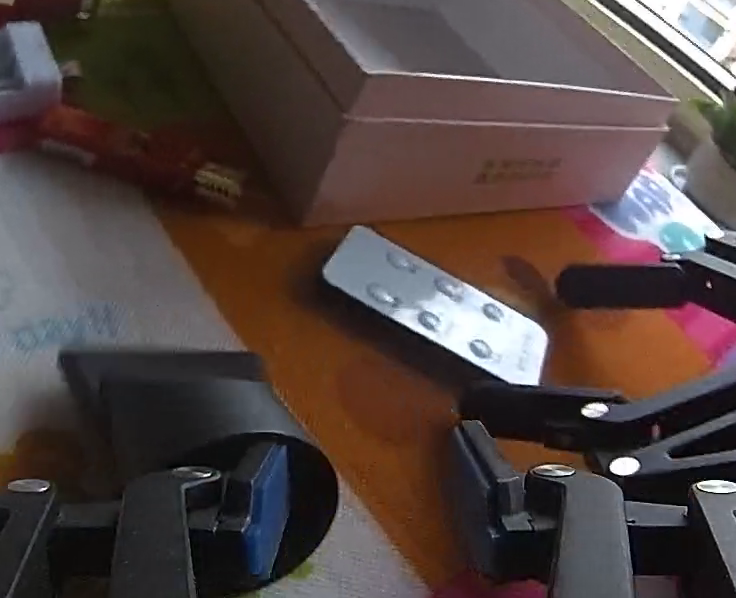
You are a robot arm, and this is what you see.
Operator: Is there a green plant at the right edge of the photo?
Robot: Yes, there is.
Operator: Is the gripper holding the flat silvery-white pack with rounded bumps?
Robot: No, it isn't.
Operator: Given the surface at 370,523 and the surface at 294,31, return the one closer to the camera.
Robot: surface at 370,523
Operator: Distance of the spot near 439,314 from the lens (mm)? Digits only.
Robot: 259
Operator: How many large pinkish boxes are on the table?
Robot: There is one large pinkish box.
